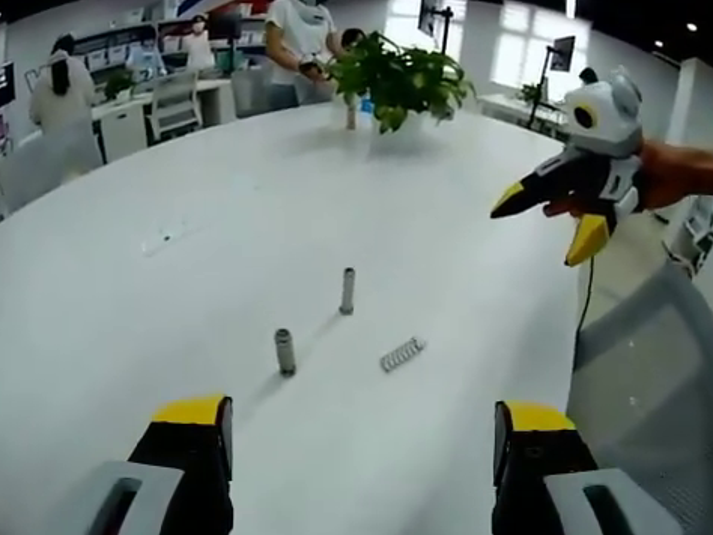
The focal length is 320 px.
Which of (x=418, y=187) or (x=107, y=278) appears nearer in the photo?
(x=107, y=278)

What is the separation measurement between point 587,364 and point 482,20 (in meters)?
6.104

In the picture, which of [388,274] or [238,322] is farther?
[388,274]

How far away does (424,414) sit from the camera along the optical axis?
0.853 feet

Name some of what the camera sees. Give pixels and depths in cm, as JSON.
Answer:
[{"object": "potted plant", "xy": [402, 77], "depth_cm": 67.6}]

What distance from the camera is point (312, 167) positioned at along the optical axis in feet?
2.279

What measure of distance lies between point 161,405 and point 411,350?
0.254 meters

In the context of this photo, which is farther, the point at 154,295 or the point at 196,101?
the point at 196,101

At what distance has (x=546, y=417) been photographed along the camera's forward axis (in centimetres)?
8.2

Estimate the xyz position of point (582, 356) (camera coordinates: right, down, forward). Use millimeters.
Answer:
(289, 118, 322)

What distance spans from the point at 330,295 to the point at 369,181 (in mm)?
358

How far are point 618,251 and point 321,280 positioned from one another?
9.391ft

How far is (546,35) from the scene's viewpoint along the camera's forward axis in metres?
3.478

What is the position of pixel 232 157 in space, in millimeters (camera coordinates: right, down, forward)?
(-323, -282, 743)

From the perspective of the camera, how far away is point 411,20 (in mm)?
4535

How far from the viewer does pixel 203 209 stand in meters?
0.521

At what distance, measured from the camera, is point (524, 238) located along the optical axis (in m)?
0.521

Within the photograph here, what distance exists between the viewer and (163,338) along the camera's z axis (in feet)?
0.974
